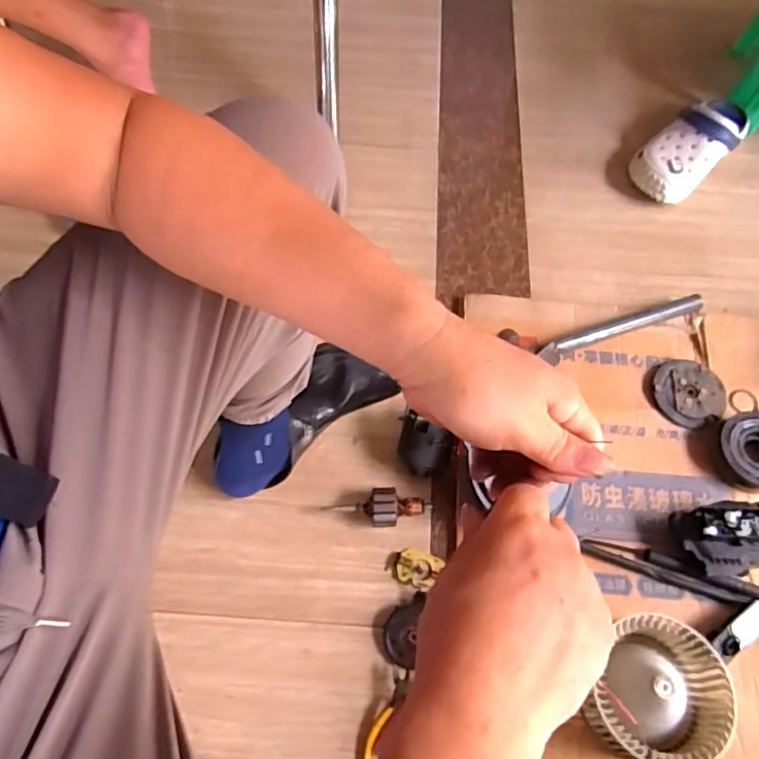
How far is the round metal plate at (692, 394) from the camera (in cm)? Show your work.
Edge pixels: (649, 395), (727, 395)
Physical size ≈ 11.0 cm
Size in the image = 727 − 649 = 78 px
Focal length ≈ 590 px
Distance = focal length × physical size / size in the image = 590 × 11.0 / 78 = 83.2 cm
